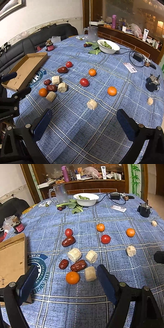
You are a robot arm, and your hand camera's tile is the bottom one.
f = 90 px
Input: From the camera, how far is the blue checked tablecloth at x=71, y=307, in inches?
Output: 6.8 inches.
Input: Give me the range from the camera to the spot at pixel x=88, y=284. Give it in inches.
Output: 8.4 inches.
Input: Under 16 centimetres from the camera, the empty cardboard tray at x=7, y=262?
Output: No.
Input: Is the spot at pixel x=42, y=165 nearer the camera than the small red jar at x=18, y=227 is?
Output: No.
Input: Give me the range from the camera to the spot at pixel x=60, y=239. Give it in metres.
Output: 0.337 metres.
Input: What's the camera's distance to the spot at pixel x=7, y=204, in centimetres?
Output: 89.8 centimetres.
